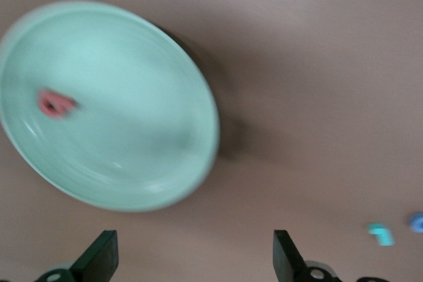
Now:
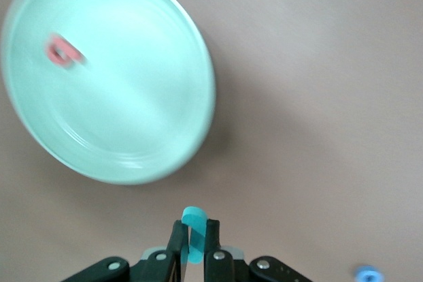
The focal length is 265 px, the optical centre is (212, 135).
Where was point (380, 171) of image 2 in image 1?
[412, 119]
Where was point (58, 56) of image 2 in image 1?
[52, 109]
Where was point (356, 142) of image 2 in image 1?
[377, 98]
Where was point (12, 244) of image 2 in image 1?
hidden
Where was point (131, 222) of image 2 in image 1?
[176, 234]
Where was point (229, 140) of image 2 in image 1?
[245, 135]
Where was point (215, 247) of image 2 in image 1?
on the gripper
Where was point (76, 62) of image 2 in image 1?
[71, 109]
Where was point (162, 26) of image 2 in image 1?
[140, 46]
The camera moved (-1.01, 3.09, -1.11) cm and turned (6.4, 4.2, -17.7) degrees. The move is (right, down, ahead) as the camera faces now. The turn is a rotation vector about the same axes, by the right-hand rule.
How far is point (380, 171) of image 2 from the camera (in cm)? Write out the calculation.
In image 1: (412, 119)
Lens distortion: small
Without the rotation = (412, 119) rotated by (-6.4, -4.2, 17.7) degrees = (377, 205)
Parallax in y = 205 - 171 = 34 px
Pixels from centre = 205 - 135 = 70 px
Depth = (focal length × move down - pixels from centre × move ahead) / parallax = (265 × 3.09 - 70 × (-1.11)) / 34 = (818.85 - (-77.7)) / 34 = 896.55 / 34 = 26.4 cm
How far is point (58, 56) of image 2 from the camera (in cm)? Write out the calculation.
In image 1: (52, 109)
Lens distortion: small
Without the rotation = (52, 109) rotated by (-6.4, -4.2, 17.7) degrees = (39, 86)
Parallax in y = 86 - 56 = 30 px
Pixels from centre = 86 - 135 = -49 px
Depth = (focal length × move down - pixels from centre × move ahead) / parallax = (265 × 3.09 - (-49) × (-1.11)) / 30 = (818.85 - 54.39) / 30 = 764.46 / 30 = 25.5 cm
